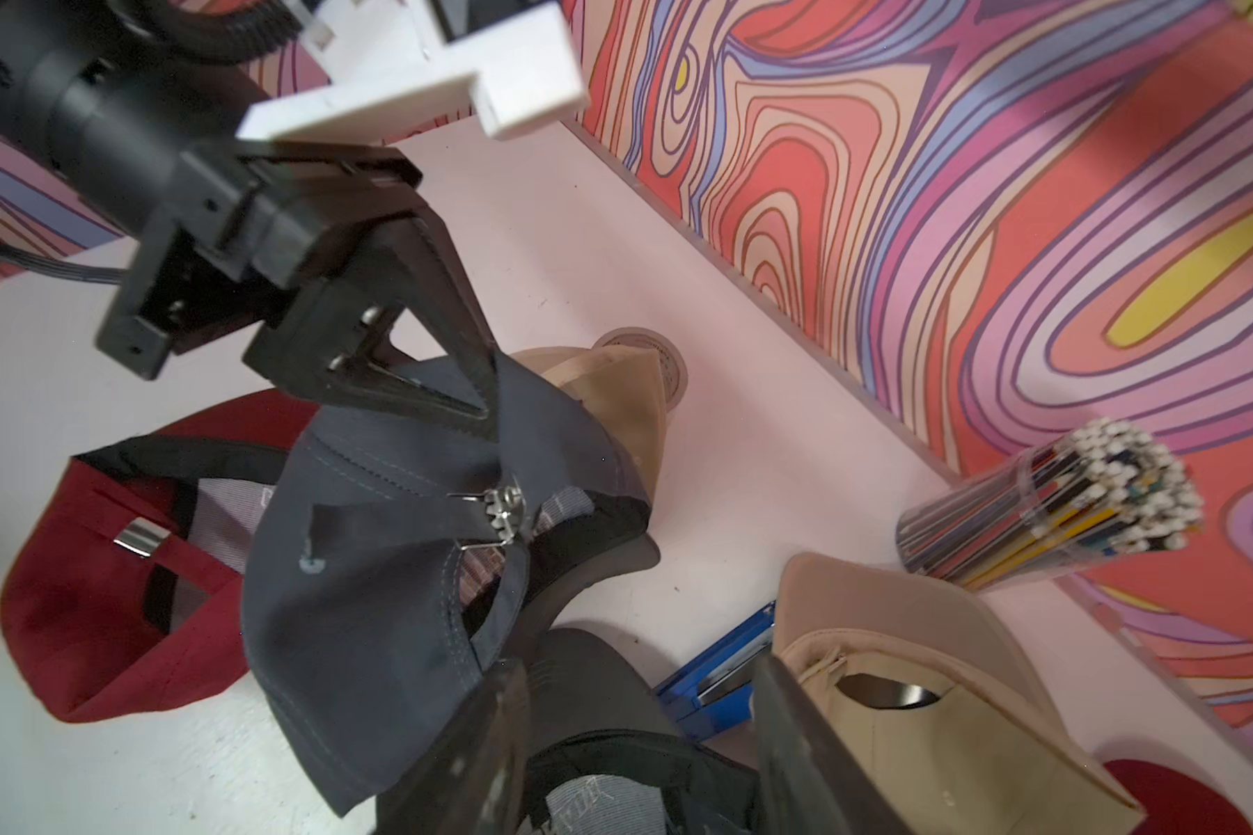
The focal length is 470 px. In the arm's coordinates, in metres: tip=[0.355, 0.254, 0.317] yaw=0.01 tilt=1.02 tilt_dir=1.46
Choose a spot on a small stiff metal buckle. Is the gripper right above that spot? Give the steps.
Small stiff metal buckle: at (502, 503)
Spot straight below the gripper: (573, 708)
Error right in the image ≈ -0.042 m
Error up in the image ≈ 0.055 m
Image right, in the arm's axes = (cos(yaw), sin(yaw)) = (cos(0.01), sin(0.01)) = (1.000, 0.010)
Image up, in the arm's axes = (-sin(yaw), cos(yaw)) = (-0.010, 1.000)
Move = error right × image right + error up × image up = -0.042 × (1.000, 0.010) + 0.055 × (-0.010, 1.000) = (-0.043, 0.055) m
New position = tip + move = (0.355, 0.254) + (-0.043, 0.055) = (0.312, 0.309) m
Length of the move = √((-0.043)² + 0.055²) = 0.070 m
Lined up (within 0.02 m)? 0.070 ≥ 0.02, so no
